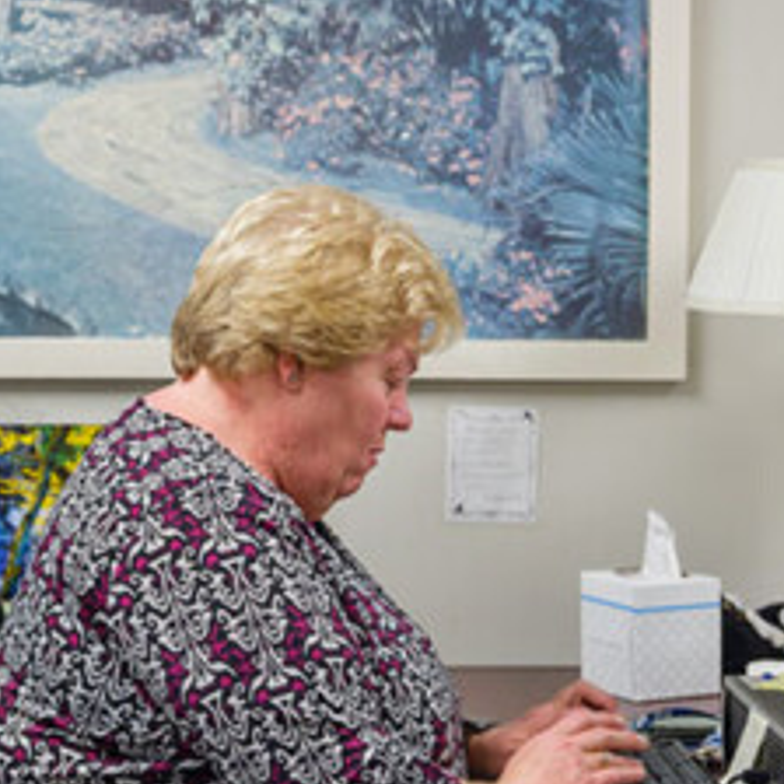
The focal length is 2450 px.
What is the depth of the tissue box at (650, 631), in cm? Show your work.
Endpoints: (579, 639), (722, 639)
Actual size ≈ 16.9 cm
Size in pixels = 722 − 579 = 143 px
Distance = focal length × actual size / size in pixels = 2450 × 16.9 / 143 = 289.5 cm
